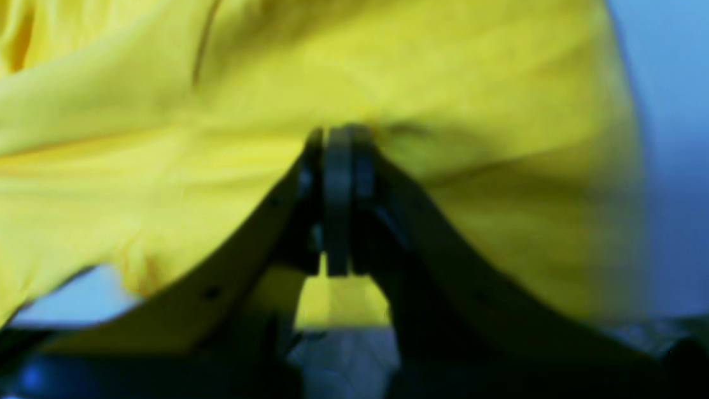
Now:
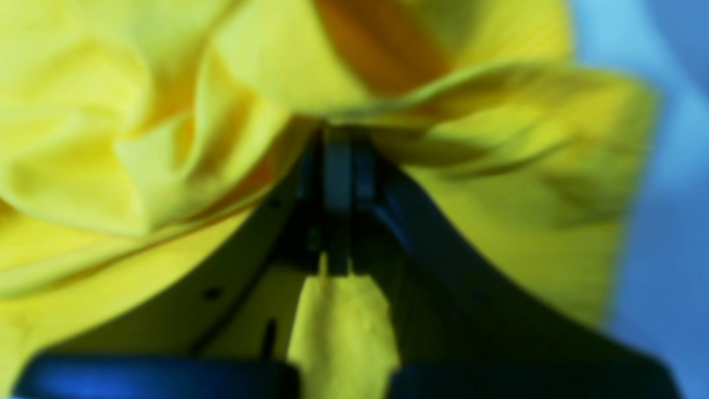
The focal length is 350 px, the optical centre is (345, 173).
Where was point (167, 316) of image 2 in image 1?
on the gripper
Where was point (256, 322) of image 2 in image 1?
on the gripper
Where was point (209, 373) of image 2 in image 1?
on the gripper
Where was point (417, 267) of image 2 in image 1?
on the gripper
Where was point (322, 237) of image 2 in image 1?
on the gripper
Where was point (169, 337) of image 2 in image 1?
on the gripper
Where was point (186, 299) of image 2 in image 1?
on the gripper
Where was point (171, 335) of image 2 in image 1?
on the gripper
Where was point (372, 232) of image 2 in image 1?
on the gripper
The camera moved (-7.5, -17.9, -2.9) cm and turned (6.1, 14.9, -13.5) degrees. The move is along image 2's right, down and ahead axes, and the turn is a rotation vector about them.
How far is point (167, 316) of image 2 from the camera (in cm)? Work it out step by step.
Match in image 1: it moves with the camera, so can't triangulate
Depth by eye ≈ 5.3 cm
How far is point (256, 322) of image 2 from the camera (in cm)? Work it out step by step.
Match in image 1: it moves with the camera, so can't triangulate
Depth by eye ≈ 6.5 cm
